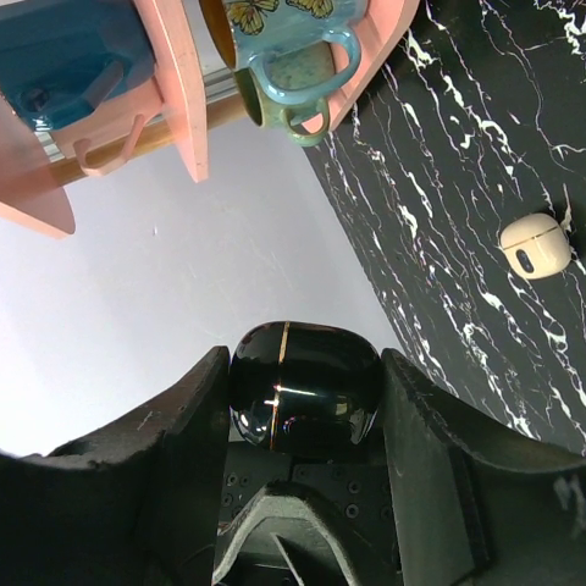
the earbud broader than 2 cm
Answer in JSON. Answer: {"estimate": true}
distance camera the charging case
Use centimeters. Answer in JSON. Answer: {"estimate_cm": 12.9}
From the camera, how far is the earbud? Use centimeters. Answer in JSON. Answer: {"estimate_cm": 32.5}
